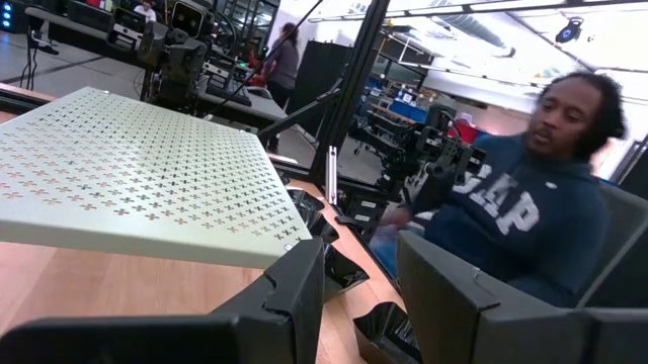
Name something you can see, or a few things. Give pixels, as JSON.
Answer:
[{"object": "dark sweatshirt", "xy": [527, 202]}]

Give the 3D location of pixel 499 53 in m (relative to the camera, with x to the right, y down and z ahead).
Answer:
(2.400, -1.840, 4.509)

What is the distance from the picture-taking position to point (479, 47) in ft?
15.009

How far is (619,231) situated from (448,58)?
4.596 m

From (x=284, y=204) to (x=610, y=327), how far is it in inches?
10.22

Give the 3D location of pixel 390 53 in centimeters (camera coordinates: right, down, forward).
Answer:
(94.7, -197.5, 486.8)

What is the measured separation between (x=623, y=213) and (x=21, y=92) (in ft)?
4.318

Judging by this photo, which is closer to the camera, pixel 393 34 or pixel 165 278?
pixel 165 278

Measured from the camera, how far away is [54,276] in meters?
0.298

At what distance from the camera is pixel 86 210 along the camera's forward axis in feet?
0.582

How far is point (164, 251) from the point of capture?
18.0 cm

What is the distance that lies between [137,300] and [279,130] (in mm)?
538

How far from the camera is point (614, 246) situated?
70.0 centimetres

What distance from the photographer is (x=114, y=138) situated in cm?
28.0

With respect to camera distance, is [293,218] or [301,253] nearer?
[301,253]

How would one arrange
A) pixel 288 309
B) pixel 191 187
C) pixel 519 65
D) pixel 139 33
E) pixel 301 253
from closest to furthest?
1. pixel 288 309
2. pixel 301 253
3. pixel 191 187
4. pixel 139 33
5. pixel 519 65

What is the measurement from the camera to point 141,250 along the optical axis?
0.574 ft

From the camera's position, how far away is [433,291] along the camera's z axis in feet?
0.250
